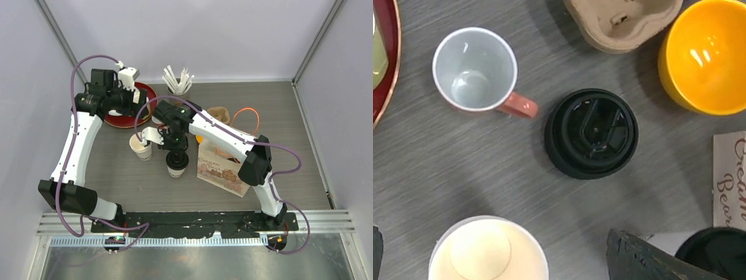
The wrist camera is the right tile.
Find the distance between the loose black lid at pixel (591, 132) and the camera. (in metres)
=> 0.392 metres
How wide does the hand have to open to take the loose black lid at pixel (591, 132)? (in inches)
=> 3.6 inches
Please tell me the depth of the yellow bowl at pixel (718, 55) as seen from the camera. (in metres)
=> 0.414 metres
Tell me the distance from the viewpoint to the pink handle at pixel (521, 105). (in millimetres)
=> 355 millimetres
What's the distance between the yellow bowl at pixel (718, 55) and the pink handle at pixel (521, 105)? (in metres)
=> 0.224 metres
